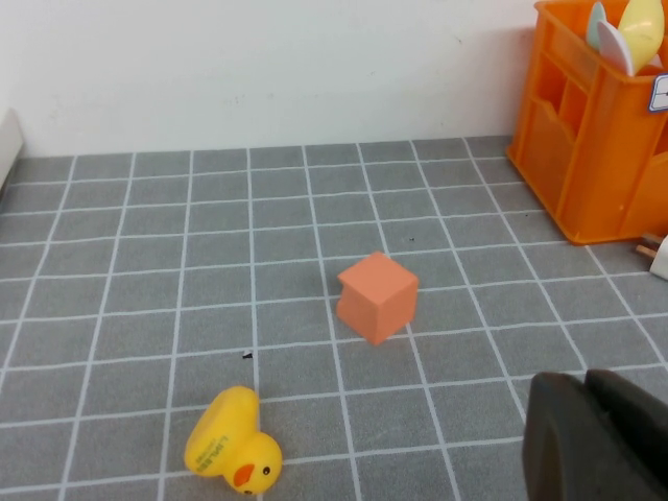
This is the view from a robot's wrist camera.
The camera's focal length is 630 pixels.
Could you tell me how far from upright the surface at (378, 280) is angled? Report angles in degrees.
90 degrees
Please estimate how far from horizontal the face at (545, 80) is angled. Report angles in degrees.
87 degrees
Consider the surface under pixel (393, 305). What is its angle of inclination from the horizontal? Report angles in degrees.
89 degrees
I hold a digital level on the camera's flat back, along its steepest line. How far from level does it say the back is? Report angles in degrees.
51 degrees
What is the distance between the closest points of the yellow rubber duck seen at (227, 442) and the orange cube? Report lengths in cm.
9 cm
